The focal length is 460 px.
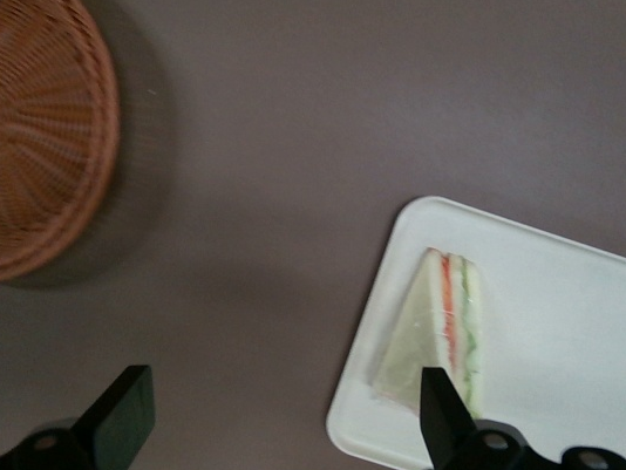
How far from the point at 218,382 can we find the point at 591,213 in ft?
1.26

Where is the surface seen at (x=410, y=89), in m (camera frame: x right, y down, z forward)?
(0.087, -0.128, 0.396)

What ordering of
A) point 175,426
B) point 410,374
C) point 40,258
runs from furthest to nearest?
point 175,426, point 410,374, point 40,258

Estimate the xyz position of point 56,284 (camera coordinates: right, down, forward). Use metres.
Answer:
(-0.248, 0.048, 0.446)

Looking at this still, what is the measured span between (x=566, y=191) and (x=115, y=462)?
407 mm

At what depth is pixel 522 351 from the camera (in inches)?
16.68

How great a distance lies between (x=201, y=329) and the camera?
17.51 inches

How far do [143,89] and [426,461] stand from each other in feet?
1.46

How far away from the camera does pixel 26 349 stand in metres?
0.46

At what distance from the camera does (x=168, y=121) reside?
16.30 inches

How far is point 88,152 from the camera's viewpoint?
406 millimetres

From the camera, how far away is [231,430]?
0.46 m

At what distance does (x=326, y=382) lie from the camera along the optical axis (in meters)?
0.45

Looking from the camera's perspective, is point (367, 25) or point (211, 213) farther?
point (211, 213)

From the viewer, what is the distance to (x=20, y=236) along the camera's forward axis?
414mm

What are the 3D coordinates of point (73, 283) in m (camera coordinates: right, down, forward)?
(-0.232, 0.046, 0.445)

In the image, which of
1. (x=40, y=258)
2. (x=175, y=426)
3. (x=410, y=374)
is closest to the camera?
(x=40, y=258)

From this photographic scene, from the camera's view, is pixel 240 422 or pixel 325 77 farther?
pixel 240 422

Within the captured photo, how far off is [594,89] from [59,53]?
18.46 inches

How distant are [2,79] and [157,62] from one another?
0.14 metres

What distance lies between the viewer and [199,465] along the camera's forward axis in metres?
0.47

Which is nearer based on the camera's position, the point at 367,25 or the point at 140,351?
the point at 367,25

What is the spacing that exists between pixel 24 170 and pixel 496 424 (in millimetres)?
503
